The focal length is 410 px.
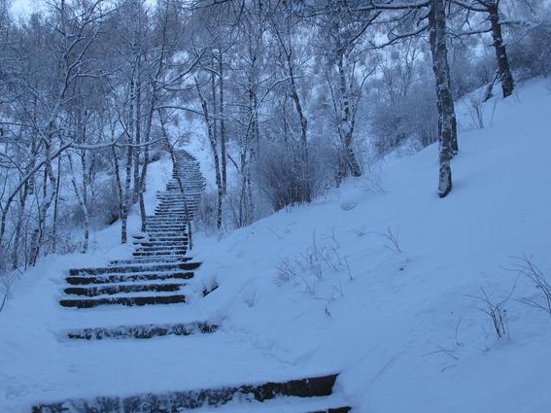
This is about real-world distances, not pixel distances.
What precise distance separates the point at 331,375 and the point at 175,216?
1384cm

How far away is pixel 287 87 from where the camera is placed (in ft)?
53.9

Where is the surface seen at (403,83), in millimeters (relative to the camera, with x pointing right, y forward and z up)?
(6227, 19810, 5986)

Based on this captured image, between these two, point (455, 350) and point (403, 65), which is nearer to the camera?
point (455, 350)

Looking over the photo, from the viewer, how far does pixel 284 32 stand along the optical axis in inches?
441

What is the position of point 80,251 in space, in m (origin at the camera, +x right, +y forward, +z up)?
(-5.59, 12.11, -1.28)

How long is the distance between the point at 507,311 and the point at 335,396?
1.31 meters

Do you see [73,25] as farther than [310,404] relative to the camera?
Yes

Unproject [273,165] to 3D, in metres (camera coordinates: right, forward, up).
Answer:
(-0.03, 8.80, 0.87)

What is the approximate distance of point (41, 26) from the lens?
12.6 metres

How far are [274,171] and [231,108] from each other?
10.9 meters

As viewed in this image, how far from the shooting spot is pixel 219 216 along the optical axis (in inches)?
526

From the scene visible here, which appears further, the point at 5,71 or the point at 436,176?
the point at 5,71

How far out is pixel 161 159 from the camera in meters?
25.1

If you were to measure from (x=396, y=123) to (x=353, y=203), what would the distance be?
29.4 ft

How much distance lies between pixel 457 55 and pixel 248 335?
15010 mm

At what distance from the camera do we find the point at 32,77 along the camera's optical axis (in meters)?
11.3

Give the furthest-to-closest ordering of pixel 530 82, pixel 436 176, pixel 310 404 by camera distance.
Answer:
pixel 530 82 > pixel 436 176 > pixel 310 404

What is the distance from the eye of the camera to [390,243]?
14.4 ft

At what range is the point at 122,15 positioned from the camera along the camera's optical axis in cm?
1299

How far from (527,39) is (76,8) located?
11.6 m

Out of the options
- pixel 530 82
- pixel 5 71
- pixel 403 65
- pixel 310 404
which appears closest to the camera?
pixel 310 404

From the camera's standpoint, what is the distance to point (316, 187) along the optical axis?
8.35 meters
